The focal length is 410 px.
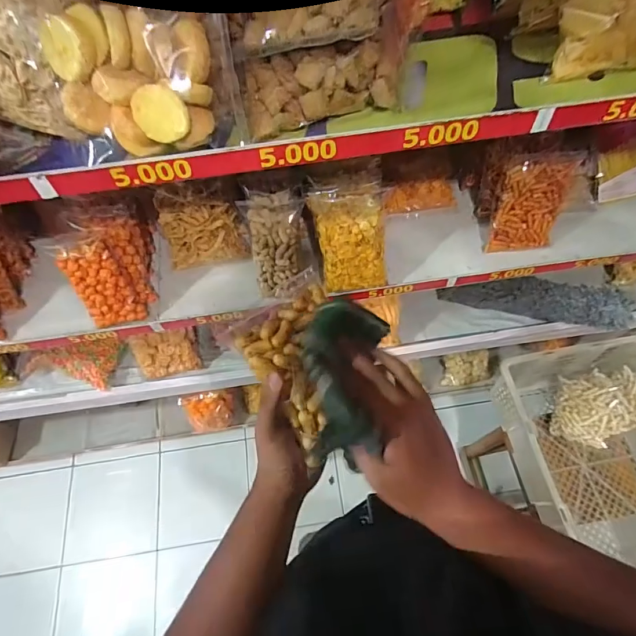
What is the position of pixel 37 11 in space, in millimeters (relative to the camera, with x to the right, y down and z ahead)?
(-230, -252, 341)

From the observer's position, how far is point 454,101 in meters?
0.430

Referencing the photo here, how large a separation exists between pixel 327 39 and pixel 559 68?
0.809 feet

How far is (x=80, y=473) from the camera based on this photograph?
4.668ft

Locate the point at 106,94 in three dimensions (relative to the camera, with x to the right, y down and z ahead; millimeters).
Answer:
(-181, -192, 355)

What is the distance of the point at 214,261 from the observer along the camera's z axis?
0.717m

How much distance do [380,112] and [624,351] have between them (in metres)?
0.901

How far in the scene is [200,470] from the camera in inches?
59.20

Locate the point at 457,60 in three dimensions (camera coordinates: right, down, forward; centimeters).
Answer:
(15.6, -28.8, 45.8)

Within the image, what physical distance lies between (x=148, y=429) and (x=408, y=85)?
1.192m

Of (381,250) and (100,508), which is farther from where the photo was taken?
(100,508)

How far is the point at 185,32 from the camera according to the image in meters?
0.344

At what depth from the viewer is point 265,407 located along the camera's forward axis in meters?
0.383

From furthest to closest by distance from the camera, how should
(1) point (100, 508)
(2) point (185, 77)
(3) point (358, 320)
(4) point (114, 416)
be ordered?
(1) point (100, 508) > (4) point (114, 416) > (3) point (358, 320) > (2) point (185, 77)

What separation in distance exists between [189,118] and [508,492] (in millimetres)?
1449

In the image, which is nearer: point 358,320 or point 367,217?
point 358,320

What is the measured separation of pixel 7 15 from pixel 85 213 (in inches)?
11.74

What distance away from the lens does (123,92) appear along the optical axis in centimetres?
35.5

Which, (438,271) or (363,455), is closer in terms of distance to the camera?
(363,455)

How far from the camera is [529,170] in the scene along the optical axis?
59.4 cm

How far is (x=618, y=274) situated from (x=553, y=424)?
385mm

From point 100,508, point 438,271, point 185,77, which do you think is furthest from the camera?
point 100,508

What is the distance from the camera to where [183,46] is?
0.344 meters
